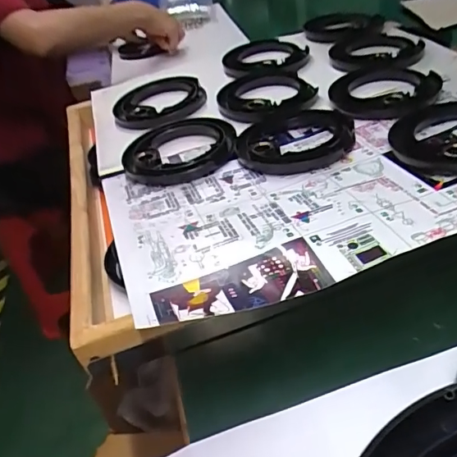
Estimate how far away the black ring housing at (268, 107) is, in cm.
63.0
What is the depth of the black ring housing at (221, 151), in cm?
54.5
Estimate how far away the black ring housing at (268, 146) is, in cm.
52.7
